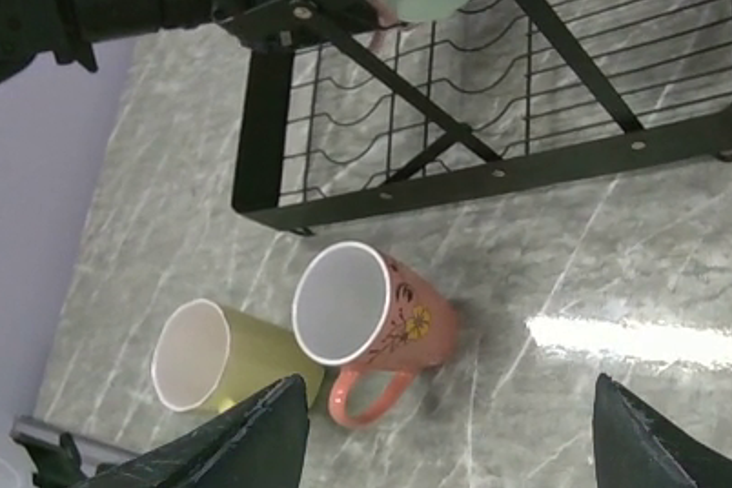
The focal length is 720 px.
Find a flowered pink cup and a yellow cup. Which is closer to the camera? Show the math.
Flowered pink cup: at (390, 305), depth ≈ 43.7 cm
Yellow cup: at (215, 354), depth ≈ 54.1 cm
Compare the depths: 43.7 < 54.1
Closer: flowered pink cup
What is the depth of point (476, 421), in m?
0.51
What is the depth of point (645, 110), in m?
0.49
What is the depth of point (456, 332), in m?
0.53
